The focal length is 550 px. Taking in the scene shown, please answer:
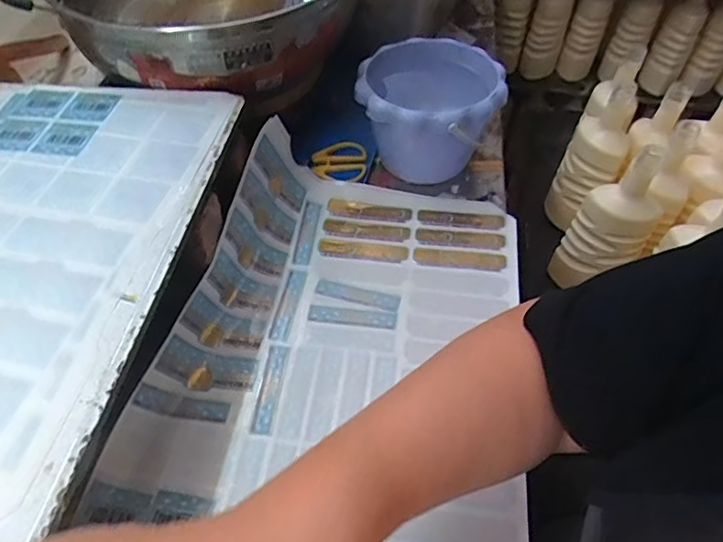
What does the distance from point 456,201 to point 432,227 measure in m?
0.049

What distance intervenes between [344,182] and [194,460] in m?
0.340

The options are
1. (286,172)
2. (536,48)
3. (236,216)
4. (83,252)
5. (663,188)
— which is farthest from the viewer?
(536,48)

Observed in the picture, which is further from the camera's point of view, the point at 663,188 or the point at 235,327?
the point at 663,188

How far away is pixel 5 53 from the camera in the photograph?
25.10 inches

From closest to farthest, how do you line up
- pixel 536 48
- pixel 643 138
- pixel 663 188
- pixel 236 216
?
pixel 236 216 → pixel 663 188 → pixel 643 138 → pixel 536 48

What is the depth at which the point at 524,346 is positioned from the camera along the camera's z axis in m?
0.319

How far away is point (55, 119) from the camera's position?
51.8cm

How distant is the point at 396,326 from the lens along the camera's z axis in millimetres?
521

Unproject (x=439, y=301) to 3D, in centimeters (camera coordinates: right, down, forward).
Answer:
(7.7, 3.0, 54.5)

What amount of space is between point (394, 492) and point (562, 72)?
1.486 meters

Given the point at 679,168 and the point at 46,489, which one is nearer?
the point at 46,489

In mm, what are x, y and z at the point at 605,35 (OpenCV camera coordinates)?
(623, -603, 1413)

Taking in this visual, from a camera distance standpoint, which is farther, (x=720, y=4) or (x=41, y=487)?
(x=720, y=4)

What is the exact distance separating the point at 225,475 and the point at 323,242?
0.256 metres

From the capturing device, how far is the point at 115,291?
389 mm

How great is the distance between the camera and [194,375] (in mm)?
489

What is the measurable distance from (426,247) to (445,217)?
5.1 centimetres

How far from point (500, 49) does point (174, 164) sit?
4.130ft

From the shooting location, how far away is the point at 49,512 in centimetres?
30.2

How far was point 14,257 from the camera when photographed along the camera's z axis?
1.365ft

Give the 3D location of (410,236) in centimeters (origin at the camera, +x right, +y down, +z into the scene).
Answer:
(5.3, -3.7, 59.9)

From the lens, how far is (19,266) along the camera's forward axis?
41.0cm
